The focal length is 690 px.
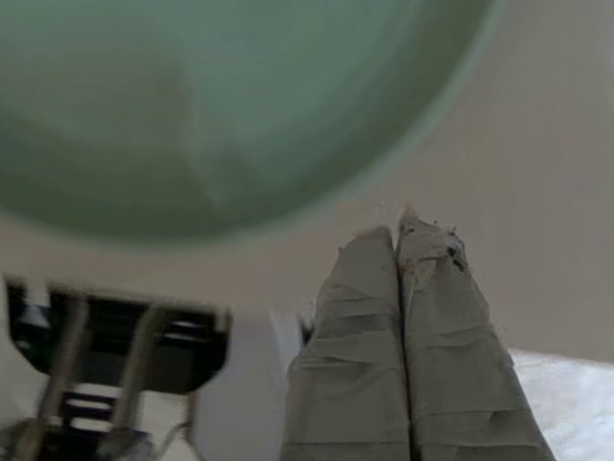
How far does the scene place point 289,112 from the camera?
0.665 feet

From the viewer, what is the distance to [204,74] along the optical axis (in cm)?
20.0

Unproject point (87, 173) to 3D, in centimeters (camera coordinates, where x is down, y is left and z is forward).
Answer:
(-1.7, 6.6, 21.2)

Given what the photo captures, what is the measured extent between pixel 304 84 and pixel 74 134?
7.1 cm

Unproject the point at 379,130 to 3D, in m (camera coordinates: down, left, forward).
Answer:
(-0.029, -0.022, 0.200)

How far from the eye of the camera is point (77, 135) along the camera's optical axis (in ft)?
0.688

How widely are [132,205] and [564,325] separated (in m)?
0.147

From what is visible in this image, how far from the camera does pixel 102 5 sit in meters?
0.195

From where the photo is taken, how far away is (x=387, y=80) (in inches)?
7.77

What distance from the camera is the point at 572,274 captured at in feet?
0.720

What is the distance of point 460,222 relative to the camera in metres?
0.214

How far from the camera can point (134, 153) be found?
0.211m

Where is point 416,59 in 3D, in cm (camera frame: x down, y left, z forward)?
(-4.7, -3.1, 19.4)

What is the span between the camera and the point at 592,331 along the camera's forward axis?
0.228 meters

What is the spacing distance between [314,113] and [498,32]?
0.183 feet
